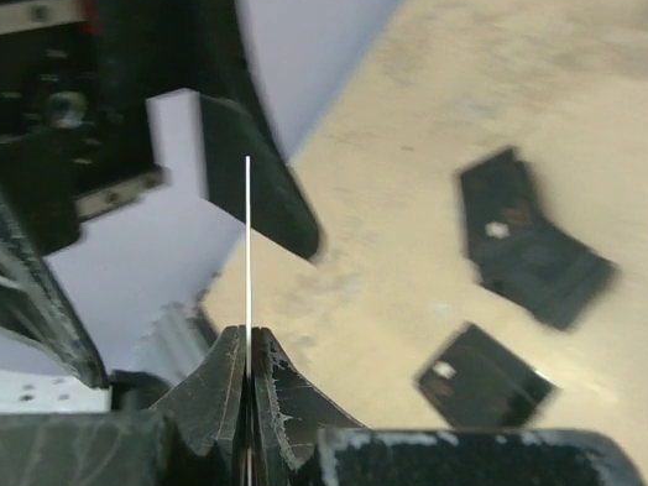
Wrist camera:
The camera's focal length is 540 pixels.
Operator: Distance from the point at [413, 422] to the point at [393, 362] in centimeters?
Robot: 5.5 cm
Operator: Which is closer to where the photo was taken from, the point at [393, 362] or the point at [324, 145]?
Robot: The point at [393, 362]
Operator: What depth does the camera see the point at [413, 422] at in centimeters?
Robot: 42.3 cm
